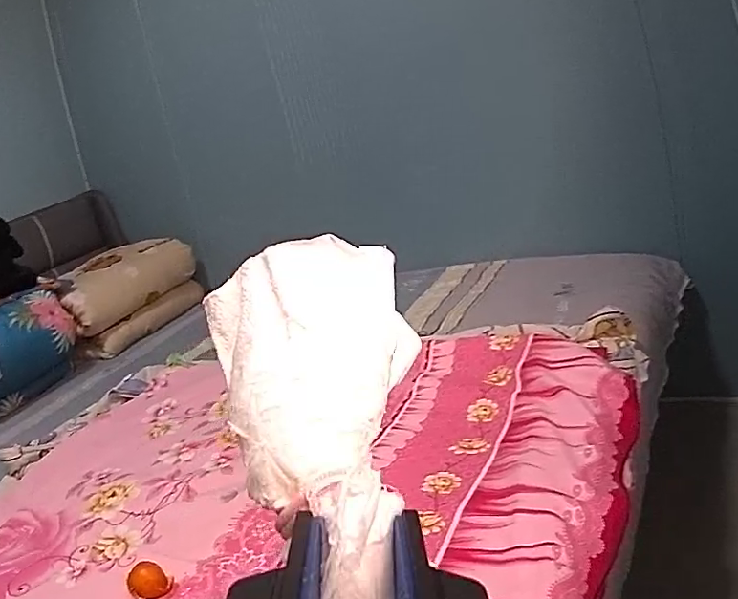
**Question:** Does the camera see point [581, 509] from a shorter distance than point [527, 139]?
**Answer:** Yes.

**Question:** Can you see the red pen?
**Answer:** No.

